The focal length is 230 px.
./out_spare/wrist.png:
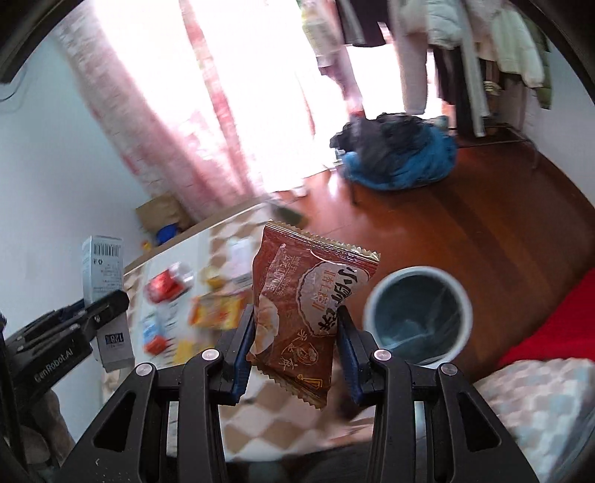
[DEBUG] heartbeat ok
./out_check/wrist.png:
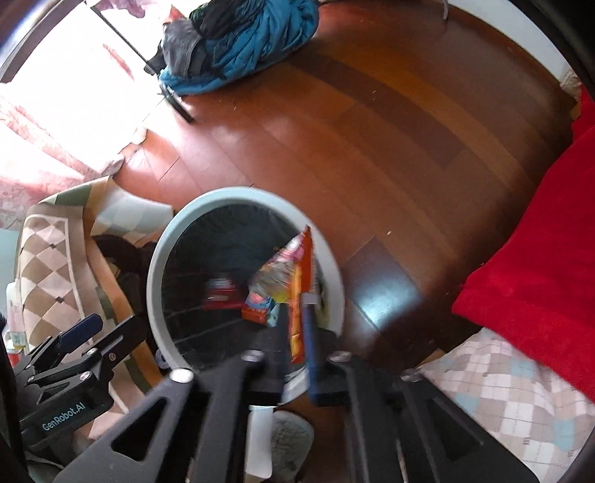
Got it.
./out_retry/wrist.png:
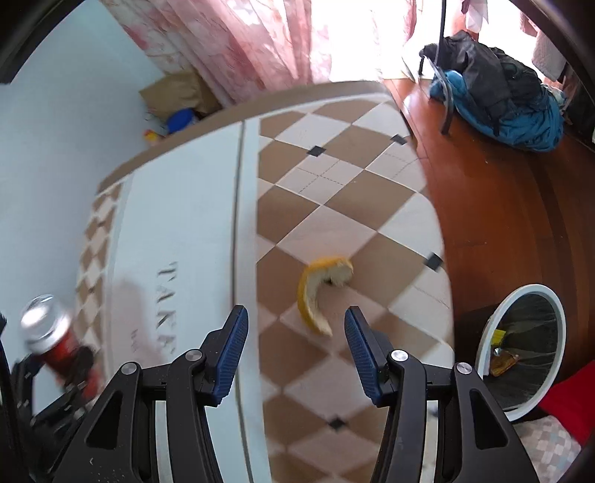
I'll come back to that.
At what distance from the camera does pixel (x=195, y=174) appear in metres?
Around 0.238 meters.
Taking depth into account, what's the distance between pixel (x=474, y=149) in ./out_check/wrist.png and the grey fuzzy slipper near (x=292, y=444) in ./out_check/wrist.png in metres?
Around 0.829 meters.
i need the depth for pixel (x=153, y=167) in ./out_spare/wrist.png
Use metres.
Around 0.974 meters.
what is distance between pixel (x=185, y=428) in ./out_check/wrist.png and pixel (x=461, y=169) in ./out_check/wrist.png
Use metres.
Around 0.615 meters.
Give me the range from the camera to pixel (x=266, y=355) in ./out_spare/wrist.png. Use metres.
Around 0.099 meters.
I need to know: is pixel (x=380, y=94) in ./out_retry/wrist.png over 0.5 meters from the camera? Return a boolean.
False
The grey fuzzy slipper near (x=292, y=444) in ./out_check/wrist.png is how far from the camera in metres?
Around 0.377 meters.
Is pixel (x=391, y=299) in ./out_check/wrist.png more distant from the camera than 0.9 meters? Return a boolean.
False
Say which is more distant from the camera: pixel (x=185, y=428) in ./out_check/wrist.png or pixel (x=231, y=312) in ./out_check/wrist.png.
Pixel (x=231, y=312) in ./out_check/wrist.png.
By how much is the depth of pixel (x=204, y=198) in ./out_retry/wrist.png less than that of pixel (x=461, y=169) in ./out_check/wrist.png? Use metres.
0.192 meters.
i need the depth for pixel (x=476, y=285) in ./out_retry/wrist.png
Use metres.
Around 0.480 meters.
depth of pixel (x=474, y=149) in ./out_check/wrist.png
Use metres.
Around 0.407 meters.
